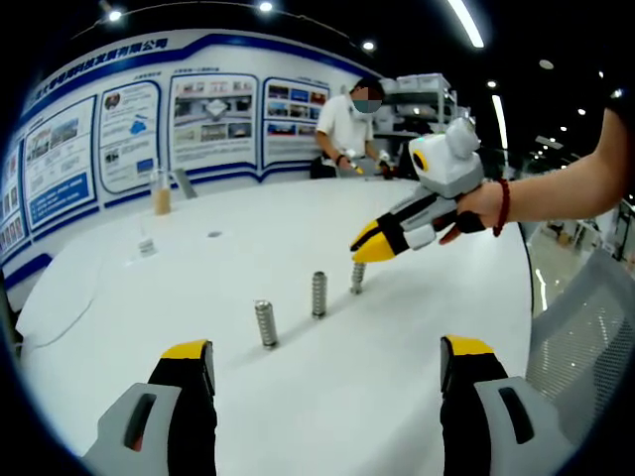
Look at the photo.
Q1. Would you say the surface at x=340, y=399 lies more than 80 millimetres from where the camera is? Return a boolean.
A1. True

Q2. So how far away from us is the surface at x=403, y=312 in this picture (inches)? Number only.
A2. 9.4

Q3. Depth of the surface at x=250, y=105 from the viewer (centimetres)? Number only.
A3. 178.5

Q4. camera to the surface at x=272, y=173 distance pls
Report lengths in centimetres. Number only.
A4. 229.2

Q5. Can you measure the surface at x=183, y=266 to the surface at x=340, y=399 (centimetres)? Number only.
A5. 33.5

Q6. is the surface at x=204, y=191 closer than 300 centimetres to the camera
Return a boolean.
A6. True

